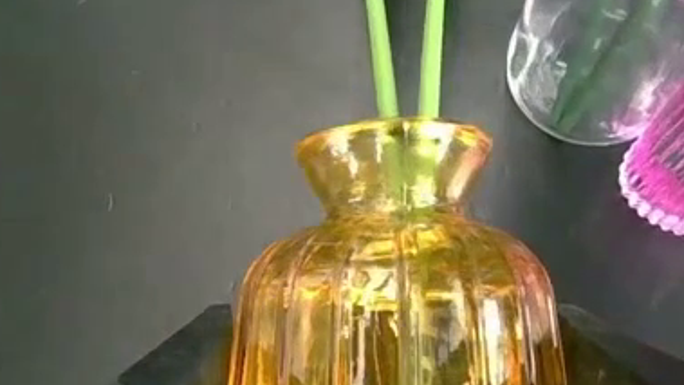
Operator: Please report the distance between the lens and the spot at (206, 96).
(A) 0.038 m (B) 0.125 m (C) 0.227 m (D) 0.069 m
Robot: C
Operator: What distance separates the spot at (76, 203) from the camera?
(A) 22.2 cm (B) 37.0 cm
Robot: A
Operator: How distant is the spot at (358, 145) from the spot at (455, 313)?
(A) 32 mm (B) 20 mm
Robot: A
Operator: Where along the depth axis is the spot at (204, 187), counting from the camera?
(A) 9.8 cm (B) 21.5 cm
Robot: B
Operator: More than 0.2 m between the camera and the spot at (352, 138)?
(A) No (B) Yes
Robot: A
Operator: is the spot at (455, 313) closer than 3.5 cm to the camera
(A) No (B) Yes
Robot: A
